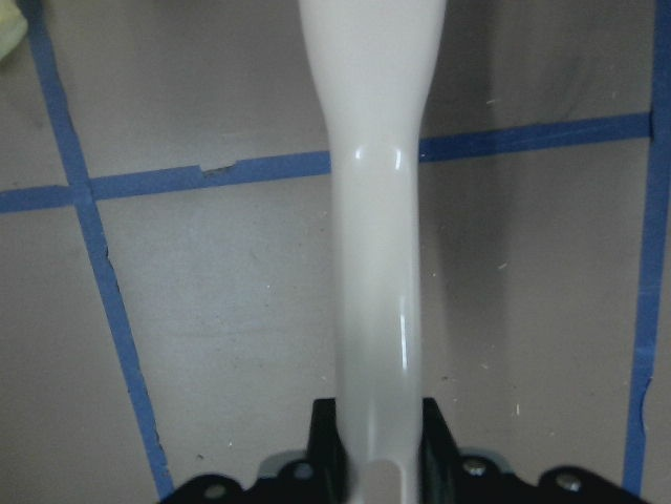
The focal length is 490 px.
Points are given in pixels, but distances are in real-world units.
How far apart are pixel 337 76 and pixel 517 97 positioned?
0.105 m

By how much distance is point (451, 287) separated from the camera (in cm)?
22.0

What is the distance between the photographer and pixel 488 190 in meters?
0.205

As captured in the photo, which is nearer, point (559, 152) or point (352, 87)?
point (352, 87)

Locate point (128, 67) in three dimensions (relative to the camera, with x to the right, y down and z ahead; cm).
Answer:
(-8.4, -7.5, 19.6)

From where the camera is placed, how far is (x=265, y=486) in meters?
0.110

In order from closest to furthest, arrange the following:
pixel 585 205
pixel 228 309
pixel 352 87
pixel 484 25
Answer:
pixel 352 87 < pixel 484 25 < pixel 585 205 < pixel 228 309

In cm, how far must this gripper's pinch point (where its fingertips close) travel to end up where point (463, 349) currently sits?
8.5

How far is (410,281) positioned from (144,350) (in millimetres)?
165

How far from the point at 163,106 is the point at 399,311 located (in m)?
0.139

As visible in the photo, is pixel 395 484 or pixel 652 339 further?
pixel 652 339

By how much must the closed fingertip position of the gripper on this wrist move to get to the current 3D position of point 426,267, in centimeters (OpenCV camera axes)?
(2.8, -5.2, 5.7)

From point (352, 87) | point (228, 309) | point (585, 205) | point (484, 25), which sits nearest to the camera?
point (352, 87)

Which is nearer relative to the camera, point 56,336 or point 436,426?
point 436,426

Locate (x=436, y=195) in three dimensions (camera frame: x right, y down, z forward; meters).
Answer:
(0.042, -0.025, 0.207)

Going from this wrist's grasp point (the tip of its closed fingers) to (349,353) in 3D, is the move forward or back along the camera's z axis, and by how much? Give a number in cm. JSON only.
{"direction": "back", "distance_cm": 3.6}

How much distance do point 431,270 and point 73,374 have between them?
0.604 feet

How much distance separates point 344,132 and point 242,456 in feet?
0.649

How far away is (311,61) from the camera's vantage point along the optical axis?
12.5 cm

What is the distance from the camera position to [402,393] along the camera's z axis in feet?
0.407

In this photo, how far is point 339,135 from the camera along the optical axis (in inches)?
4.82

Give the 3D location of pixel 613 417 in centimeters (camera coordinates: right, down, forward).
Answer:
(13.6, 8.0, 23.8)

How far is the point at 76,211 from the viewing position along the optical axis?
216mm

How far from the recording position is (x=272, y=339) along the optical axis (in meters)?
0.233

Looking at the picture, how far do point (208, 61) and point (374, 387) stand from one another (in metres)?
0.145

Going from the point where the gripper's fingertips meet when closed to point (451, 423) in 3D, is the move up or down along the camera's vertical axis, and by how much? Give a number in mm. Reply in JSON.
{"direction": "down", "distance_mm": 27}

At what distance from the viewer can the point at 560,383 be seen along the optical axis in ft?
0.765
